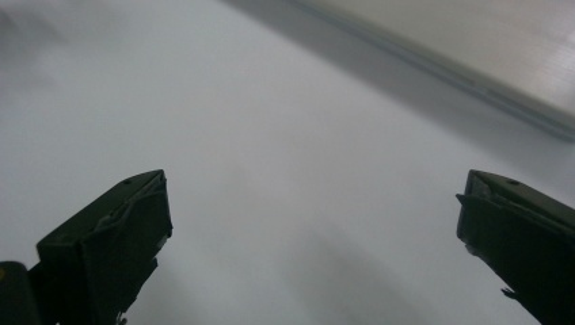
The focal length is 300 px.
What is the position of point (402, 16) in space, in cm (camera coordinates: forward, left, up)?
(23.0, -9.0, 11.4)

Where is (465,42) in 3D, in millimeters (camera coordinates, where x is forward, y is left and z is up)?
(208, -127, 85)

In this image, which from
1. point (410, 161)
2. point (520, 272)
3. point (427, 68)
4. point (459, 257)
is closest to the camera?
point (520, 272)

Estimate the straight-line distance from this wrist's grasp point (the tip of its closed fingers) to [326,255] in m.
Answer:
0.053

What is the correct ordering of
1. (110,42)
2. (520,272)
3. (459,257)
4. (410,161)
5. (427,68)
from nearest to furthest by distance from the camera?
(520,272) → (459,257) → (410,161) → (427,68) → (110,42)

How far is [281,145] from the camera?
0.609 feet

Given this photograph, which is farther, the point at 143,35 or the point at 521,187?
the point at 143,35

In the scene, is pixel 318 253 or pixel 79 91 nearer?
pixel 318 253

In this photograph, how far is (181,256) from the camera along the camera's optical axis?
0.149 meters

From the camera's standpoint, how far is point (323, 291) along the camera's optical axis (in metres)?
0.137

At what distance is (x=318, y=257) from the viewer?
0.478ft

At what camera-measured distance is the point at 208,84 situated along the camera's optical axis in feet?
0.721

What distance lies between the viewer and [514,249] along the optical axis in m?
0.069

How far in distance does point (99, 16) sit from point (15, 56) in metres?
0.077

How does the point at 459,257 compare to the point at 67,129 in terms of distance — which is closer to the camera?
the point at 459,257

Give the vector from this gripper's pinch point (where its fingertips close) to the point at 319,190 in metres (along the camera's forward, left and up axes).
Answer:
(0.054, -0.009, -0.009)

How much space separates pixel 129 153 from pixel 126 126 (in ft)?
0.080

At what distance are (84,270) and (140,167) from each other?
137 millimetres

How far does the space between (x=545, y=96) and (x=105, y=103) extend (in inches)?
11.44

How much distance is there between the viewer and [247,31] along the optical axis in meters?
0.255

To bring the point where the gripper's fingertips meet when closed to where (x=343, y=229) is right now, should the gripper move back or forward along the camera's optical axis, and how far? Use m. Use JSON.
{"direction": "forward", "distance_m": 0.041}

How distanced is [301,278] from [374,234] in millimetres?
43

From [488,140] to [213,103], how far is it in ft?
0.591

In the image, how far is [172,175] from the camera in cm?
17.7

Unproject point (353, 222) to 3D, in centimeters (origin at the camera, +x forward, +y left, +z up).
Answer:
(15.5, -3.5, -3.2)

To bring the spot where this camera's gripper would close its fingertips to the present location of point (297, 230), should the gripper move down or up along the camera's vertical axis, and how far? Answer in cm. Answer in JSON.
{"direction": "down", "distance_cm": 2.9}

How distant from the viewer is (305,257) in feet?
0.479
